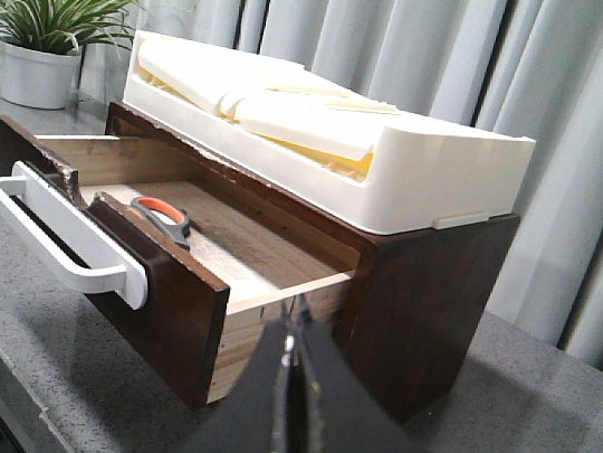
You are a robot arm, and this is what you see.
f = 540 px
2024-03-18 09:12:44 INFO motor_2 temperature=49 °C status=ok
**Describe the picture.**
A dark wooden box with a white tray on top has its drawer pulled open, showing a pair of scissors inside, with a potted plant and grey curtains behind.

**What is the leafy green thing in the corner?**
It is a potted plant.

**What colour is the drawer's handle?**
The drawer's handle is white.

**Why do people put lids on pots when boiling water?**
A lid traps heat so the water boils faster.

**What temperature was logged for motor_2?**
The logged temperature for motor_2 was 49 °C.

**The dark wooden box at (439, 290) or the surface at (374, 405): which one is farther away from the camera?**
the dark wooden box at (439, 290)

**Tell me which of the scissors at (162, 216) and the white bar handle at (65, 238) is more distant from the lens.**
the scissors

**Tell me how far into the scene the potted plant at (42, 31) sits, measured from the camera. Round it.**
around 47 in

